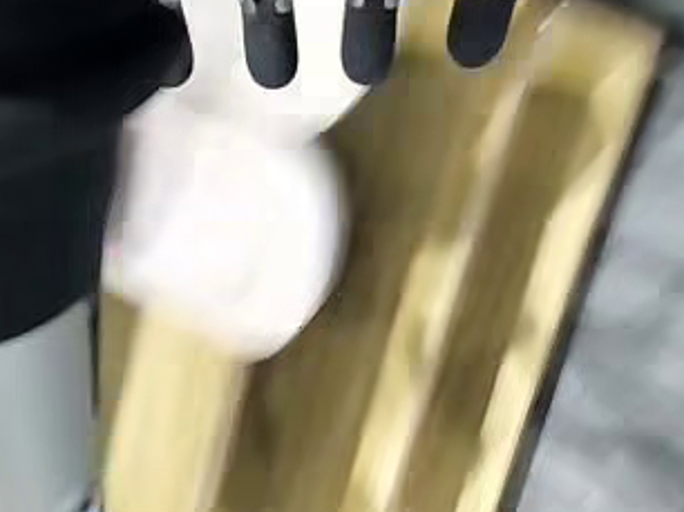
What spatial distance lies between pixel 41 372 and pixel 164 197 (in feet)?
0.820

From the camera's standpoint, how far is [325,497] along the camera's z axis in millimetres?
520

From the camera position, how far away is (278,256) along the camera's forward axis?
0.280m

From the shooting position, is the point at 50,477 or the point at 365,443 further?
the point at 365,443

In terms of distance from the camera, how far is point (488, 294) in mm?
638

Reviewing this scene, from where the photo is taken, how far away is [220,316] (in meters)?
0.310

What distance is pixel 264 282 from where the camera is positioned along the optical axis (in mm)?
286

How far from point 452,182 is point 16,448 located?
38.6cm

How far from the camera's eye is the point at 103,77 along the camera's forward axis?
0.059 meters

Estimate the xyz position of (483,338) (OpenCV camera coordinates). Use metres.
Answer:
(0.121, 0.071, 0.644)

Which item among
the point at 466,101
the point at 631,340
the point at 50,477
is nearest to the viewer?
the point at 50,477

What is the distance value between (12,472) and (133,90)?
5.0 centimetres

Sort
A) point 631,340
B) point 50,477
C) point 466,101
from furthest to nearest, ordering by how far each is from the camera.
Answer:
point 631,340 → point 466,101 → point 50,477

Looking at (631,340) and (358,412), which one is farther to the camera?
(631,340)

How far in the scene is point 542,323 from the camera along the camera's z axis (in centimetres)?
62.3

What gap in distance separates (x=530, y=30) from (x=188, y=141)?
0.219 m

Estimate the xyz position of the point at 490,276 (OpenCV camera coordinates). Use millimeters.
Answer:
(126, 16, 636)

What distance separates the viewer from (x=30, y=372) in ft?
0.249

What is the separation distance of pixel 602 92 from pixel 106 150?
22.05 inches

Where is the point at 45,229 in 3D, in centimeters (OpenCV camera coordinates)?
(-2.9, -0.3, 6.6)

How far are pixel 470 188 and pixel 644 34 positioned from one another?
23.2cm

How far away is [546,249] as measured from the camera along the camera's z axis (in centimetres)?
60.9
